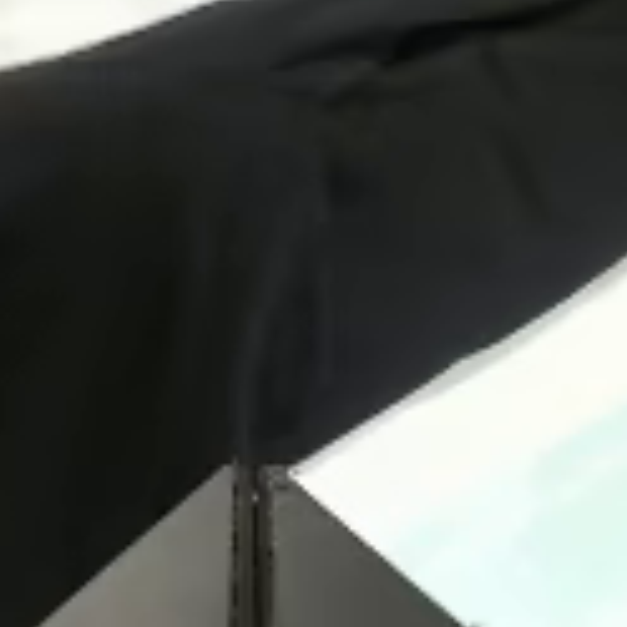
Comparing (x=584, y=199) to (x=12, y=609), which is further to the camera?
(x=584, y=199)

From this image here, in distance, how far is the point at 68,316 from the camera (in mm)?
347

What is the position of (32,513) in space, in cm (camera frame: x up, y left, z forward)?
(-5.7, 7.9, 34.1)

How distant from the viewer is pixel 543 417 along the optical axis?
0.471 metres

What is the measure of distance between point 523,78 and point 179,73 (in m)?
0.141

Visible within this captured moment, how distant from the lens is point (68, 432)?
34.7 cm

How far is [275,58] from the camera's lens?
38.5 cm

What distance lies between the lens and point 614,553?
0.494 meters

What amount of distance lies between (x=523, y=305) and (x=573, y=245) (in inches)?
1.29

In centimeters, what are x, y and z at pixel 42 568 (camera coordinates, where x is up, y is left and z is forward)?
(-7.3, 7.7, 34.2)

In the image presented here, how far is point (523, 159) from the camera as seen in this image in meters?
0.443

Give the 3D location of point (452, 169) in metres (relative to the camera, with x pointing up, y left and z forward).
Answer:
(0.050, -0.048, 0.425)

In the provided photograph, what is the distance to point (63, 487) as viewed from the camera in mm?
346

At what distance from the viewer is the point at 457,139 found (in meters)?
0.427

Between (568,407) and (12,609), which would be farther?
(568,407)

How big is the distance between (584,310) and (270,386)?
159mm

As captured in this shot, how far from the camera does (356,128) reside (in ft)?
1.326

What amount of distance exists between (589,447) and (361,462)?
11.5cm

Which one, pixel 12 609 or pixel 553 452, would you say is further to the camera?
pixel 553 452

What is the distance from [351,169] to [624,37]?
0.144m

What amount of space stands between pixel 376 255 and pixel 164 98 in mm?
91
